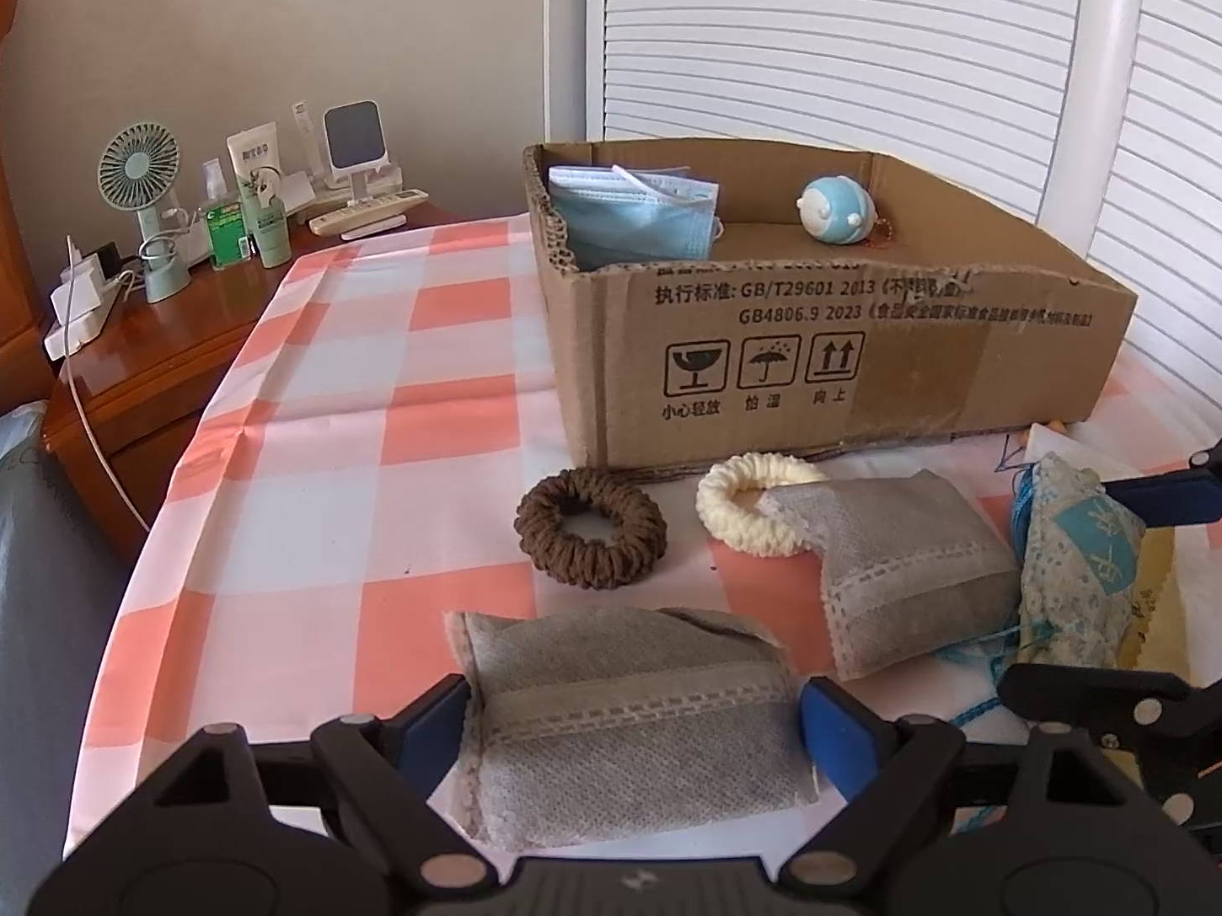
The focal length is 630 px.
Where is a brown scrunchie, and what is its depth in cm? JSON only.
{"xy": [572, 559], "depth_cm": 18.1}
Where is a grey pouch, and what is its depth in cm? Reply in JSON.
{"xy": [610, 722], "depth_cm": 13.4}
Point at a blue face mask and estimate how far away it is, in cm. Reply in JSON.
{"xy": [624, 216], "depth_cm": 27.3}
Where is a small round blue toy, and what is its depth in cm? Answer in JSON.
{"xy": [835, 205], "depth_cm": 33.7}
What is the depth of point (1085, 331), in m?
0.208
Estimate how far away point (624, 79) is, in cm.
76.1
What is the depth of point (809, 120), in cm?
56.9
